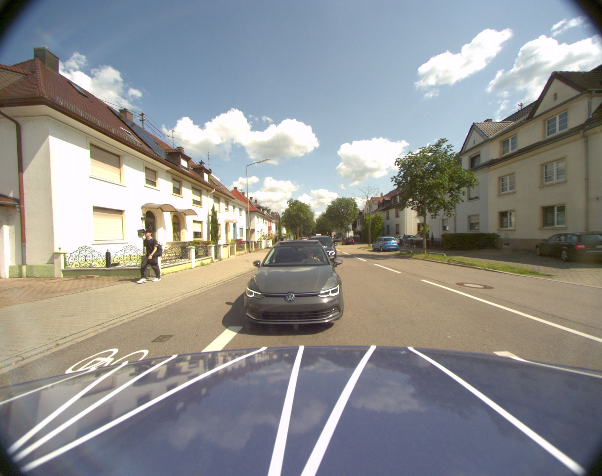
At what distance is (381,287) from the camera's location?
6.82 m

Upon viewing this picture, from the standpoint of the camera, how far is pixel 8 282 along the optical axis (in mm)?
7837

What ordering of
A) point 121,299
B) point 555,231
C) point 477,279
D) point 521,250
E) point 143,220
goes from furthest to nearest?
point 521,250 > point 555,231 > point 143,220 > point 477,279 > point 121,299

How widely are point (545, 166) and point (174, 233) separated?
2674 centimetres

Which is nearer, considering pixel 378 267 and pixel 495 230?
pixel 378 267

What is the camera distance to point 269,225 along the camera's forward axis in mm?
53179

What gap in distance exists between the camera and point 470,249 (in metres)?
19.0

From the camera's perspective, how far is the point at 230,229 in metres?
26.2

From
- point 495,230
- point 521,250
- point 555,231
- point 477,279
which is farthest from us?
point 495,230

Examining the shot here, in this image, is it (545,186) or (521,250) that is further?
(521,250)

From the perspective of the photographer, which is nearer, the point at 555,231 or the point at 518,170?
the point at 555,231

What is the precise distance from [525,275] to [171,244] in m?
18.7

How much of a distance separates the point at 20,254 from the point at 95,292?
458 centimetres

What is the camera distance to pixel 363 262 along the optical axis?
13.4 metres

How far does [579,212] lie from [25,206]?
2748 centimetres

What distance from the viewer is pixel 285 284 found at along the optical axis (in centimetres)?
372

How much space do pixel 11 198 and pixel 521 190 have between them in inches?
1139

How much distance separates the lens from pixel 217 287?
7352 millimetres

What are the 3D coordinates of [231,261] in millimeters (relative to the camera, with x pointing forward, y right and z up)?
(13862, -4602, -1378)

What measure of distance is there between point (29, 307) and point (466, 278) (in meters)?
13.1

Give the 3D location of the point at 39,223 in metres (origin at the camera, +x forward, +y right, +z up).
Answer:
(7.89, -9.81, 0.62)

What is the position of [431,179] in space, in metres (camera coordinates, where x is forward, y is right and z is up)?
(13.81, 8.47, 3.97)

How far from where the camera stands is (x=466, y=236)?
18214 millimetres
